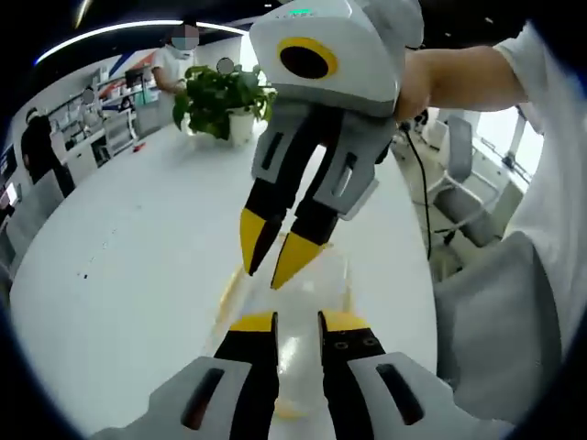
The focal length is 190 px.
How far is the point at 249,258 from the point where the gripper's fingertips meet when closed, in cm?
4.3

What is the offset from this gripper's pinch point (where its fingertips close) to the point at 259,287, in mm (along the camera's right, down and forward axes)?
(-49, 38, 118)

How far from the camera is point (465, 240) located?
1255 millimetres

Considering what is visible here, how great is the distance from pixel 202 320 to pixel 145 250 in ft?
0.567

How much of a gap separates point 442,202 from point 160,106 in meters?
1.999

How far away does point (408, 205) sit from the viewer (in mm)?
408

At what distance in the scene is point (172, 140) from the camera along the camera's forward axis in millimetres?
650

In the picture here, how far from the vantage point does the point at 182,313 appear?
19.6 centimetres

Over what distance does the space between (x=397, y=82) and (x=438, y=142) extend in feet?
15.762

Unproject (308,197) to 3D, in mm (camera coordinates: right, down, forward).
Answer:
(6, -14, 118)

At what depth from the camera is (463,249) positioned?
3.900 ft

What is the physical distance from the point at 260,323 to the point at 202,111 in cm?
58.9

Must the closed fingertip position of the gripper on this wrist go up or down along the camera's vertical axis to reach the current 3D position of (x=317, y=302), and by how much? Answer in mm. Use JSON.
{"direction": "down", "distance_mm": 55}

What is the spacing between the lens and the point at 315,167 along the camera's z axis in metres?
0.494

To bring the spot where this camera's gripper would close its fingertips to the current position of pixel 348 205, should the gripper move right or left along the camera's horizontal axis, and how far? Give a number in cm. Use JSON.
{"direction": "right", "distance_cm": 3.1}

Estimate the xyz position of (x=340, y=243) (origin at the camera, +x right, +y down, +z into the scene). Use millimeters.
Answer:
(68, 38, 310)

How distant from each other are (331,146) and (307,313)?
0.192 meters

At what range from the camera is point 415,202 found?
1736 millimetres

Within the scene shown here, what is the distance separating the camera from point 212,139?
2.076 feet

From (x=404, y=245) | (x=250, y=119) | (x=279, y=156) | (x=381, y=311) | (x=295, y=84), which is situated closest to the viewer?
(x=295, y=84)

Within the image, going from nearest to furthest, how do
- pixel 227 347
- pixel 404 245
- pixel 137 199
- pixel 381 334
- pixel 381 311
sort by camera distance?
pixel 227 347
pixel 381 334
pixel 381 311
pixel 404 245
pixel 137 199

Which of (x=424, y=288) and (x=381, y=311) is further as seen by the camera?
(x=424, y=288)

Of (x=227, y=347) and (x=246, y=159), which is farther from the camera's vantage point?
(x=246, y=159)

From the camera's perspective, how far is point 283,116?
0.113 meters

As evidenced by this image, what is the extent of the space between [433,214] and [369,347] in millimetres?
2013

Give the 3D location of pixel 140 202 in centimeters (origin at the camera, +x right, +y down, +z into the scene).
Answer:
(-37.4, -4.2, 34.8)

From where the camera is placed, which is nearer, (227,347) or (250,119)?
(227,347)
